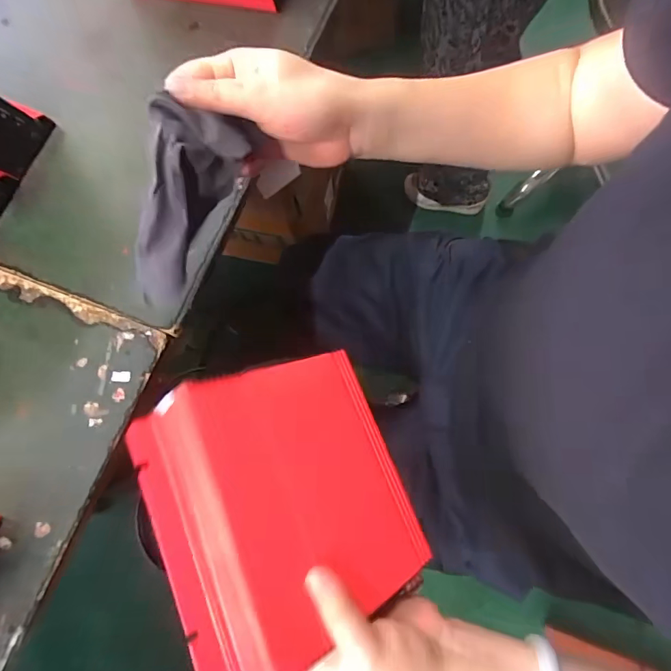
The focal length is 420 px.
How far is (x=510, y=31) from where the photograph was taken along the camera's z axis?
0.646 m

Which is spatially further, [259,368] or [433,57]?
[433,57]

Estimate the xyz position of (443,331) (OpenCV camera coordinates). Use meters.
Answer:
(0.116, -0.005, 0.449)

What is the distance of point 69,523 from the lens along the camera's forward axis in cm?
32.6

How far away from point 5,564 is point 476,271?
50.1cm

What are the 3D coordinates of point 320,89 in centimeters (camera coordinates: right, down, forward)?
(-0.9, -15.0, 25.5)

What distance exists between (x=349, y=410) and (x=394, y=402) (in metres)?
0.698

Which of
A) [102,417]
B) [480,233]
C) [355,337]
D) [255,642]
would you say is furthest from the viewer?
[480,233]

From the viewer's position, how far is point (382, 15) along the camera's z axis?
1.164 m

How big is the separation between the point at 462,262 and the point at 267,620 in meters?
0.401

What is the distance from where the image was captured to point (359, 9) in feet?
3.707

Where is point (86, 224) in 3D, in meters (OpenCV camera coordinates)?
(-0.230, -0.103, 0.387)

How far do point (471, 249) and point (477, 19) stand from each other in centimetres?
38.8

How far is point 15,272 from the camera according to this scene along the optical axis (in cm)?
38.0

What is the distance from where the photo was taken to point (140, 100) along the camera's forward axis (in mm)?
416

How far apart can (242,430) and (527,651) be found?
24.4 cm

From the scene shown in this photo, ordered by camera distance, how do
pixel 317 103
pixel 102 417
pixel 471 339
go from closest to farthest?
pixel 317 103 → pixel 102 417 → pixel 471 339

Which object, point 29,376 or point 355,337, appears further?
point 355,337

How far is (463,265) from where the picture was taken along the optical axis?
19.10 inches

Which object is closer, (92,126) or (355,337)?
(92,126)

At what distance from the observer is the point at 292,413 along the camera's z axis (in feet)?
0.984

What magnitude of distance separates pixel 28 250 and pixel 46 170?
8.3 centimetres

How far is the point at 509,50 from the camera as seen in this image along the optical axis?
69.2 cm
